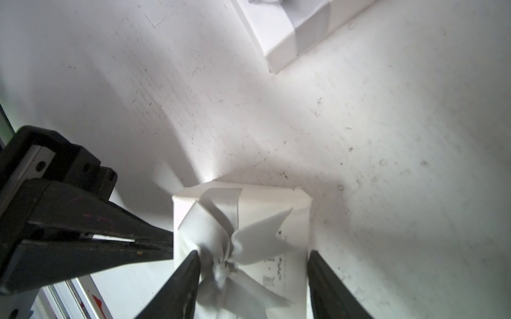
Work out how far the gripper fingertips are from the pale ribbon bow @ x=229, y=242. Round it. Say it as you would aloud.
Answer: Two centimetres.
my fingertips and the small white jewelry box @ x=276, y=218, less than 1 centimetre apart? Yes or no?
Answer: No.
